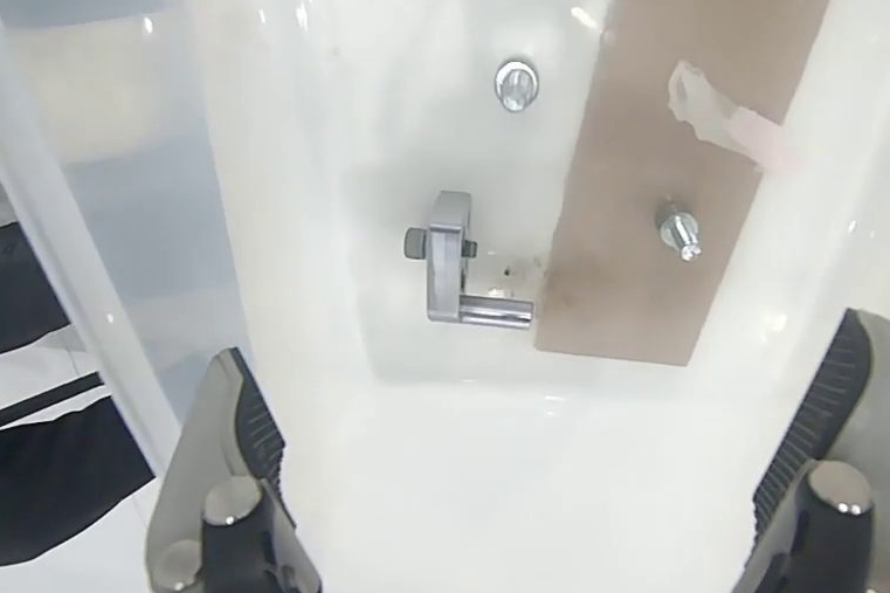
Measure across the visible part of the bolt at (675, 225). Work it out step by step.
Actual span ≈ 2.1 cm
Edges: (660, 205), (698, 255)
Apparent span = √((698 − 660)² + (255 − 205)²) = 63 px
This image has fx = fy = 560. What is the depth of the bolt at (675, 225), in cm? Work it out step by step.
Distance = focal length × actual span ÷ apparent span = 560 × 2.1 ÷ 63 = 18.7 cm
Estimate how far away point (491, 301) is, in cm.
19.8
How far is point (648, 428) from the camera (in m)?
0.248
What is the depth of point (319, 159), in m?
0.172
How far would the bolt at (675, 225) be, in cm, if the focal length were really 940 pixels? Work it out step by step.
Distance = focal length × actual span ÷ apparent span = 940 × 2.1 ÷ 63 = 31.3 cm
